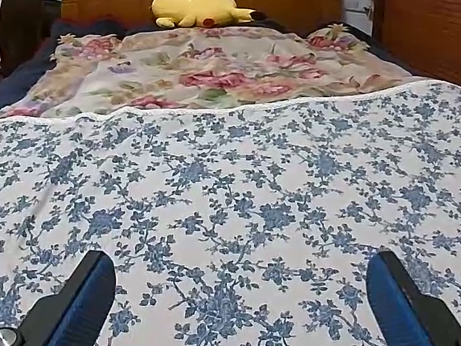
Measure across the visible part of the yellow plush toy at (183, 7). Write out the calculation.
True size ~ 39.4 cm
Edges: (151, 12), (235, 1)
Apparent size = sqrt((235 - 151)**2 + (12 - 1)**2) = 85 px
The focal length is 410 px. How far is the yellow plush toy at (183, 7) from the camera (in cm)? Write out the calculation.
Distance = focal length * true size / apparent size = 410 * 39.4 / 85 = 190.0 cm
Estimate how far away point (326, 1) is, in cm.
202.0
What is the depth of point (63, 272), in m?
0.408
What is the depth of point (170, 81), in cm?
116.8
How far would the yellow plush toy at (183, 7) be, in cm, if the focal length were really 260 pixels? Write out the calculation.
Distance = focal length * true size / apparent size = 260 * 39.4 / 85 = 120.5 cm
